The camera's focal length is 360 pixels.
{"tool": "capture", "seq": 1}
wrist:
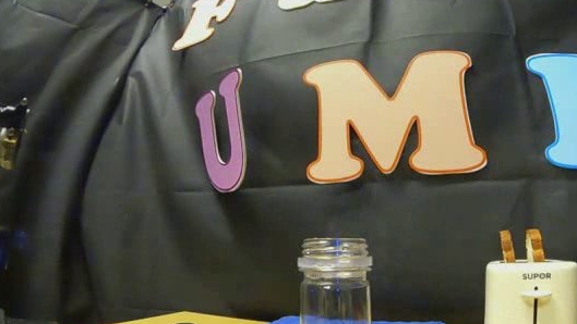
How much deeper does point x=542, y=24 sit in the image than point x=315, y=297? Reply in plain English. Looks like 0.408 meters.
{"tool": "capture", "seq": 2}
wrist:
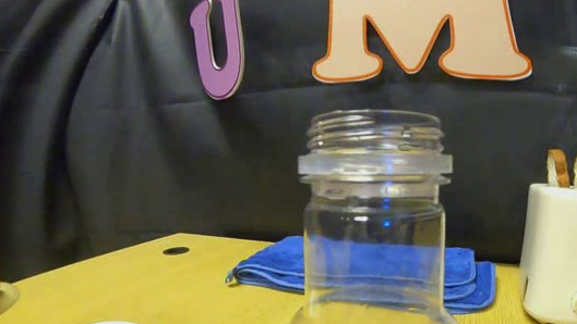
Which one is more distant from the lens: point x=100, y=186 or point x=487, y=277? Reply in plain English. Point x=100, y=186 lies farther out.
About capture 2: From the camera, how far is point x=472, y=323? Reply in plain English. Roughly 0.283 meters.
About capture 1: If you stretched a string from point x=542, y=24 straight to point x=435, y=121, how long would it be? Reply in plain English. ~0.386 meters
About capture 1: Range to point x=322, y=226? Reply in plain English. Estimated at 0.691 meters.
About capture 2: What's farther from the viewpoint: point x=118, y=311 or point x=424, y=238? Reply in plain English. Point x=118, y=311, by depth.
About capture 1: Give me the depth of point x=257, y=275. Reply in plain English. It's roughly 0.755 meters from the lens.
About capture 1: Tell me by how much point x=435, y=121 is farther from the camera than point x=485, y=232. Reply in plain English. Estimated 0.099 meters.
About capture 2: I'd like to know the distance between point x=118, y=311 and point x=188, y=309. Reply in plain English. I get 0.101 meters.
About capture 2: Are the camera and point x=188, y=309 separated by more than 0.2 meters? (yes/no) yes
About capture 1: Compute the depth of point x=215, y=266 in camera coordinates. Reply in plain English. It's about 0.825 meters away.
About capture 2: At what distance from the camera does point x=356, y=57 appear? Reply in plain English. Roughly 0.579 meters.
